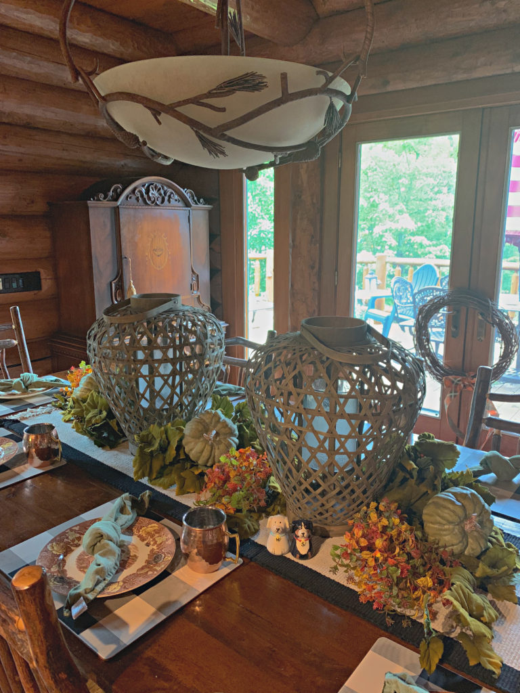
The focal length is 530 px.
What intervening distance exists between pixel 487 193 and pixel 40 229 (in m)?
2.43

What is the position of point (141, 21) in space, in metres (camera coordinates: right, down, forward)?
(-0.65, -1.78, 2.88)

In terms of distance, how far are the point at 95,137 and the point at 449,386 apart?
2.47 meters

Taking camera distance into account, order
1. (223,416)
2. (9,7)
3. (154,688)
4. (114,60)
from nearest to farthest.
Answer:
(154,688) < (223,416) < (9,7) < (114,60)

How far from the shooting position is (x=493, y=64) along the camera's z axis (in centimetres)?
239

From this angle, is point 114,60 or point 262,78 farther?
point 114,60

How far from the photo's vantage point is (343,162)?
3004 millimetres

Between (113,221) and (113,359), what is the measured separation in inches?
74.7

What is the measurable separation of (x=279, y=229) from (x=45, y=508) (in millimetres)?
2501

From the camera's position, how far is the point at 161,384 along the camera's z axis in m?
1.35

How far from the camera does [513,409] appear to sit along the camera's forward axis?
2.71 metres

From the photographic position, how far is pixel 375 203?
2957 millimetres

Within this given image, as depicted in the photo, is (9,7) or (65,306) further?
(65,306)

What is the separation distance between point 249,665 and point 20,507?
26.4 inches

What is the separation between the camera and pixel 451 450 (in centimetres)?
109

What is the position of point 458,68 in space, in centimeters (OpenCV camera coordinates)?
(94, -131, 248)

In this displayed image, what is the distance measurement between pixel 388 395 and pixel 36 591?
0.63 m

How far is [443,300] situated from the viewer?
268cm

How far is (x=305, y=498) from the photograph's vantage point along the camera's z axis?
1003 mm

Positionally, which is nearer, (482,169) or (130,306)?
(130,306)

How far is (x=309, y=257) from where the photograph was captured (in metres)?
3.20

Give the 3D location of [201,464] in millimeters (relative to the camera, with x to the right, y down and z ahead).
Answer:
(-136, 274, 1224)

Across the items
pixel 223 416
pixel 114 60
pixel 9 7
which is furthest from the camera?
pixel 114 60
